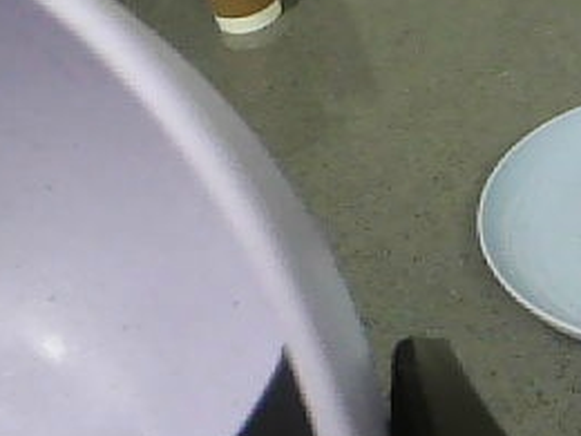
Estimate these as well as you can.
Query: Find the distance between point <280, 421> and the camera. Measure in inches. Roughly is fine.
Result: Its depth is about 4 inches.
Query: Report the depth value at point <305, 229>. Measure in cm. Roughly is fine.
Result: That's 11 centimetres.
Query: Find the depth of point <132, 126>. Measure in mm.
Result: Depth: 138 millimetres.
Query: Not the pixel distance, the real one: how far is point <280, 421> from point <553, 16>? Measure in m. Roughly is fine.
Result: Straight line: 0.82 metres.
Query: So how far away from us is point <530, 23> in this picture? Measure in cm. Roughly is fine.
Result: 87 centimetres from the camera.
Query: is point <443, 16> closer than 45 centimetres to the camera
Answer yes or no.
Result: No
